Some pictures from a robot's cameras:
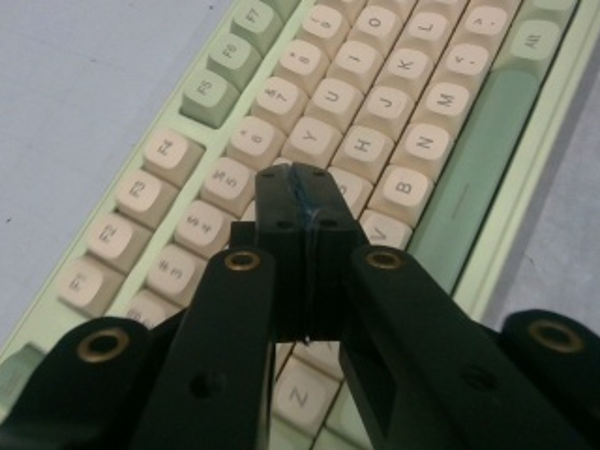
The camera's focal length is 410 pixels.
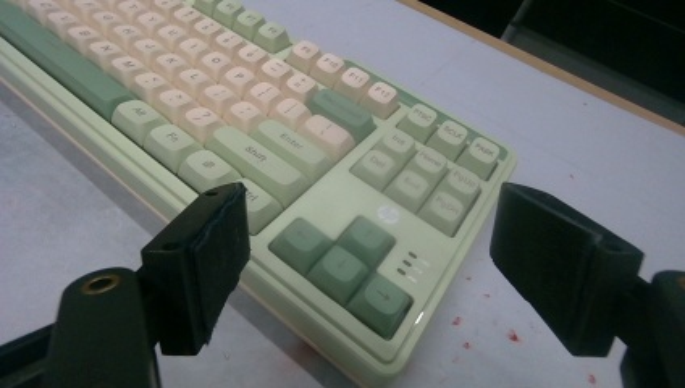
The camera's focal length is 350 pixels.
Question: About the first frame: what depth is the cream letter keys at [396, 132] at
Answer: Looks like 15.1 centimetres.

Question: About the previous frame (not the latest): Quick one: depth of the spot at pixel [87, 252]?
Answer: About 13.9 centimetres.

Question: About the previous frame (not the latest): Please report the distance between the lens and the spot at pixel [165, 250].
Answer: I'd estimate 13.7 centimetres.

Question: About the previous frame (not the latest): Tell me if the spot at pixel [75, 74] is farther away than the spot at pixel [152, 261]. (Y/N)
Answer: Y

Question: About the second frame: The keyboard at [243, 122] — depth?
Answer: The camera is 17.3 centimetres from the keyboard at [243, 122].

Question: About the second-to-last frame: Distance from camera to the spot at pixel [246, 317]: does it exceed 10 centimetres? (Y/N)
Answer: N

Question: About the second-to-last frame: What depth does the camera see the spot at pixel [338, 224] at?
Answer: Depth: 8.8 centimetres.

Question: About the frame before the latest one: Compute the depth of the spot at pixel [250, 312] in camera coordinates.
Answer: It's 6.5 centimetres away.

